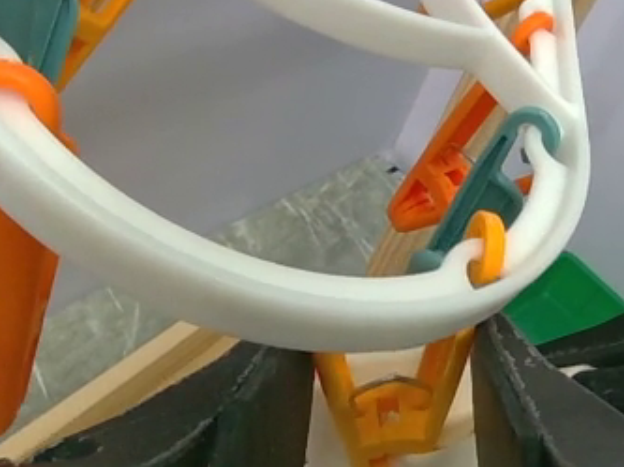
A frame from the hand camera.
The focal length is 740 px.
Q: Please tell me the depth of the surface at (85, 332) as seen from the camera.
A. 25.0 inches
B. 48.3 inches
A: A.
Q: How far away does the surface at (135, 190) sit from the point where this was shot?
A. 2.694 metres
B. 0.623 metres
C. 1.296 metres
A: B.
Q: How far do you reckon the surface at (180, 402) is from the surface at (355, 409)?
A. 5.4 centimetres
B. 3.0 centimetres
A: A.
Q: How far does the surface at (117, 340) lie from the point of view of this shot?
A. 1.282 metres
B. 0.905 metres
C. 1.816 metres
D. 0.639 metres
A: D.
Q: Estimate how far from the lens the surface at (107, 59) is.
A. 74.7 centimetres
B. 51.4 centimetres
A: B.
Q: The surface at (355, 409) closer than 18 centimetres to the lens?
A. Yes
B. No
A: A.
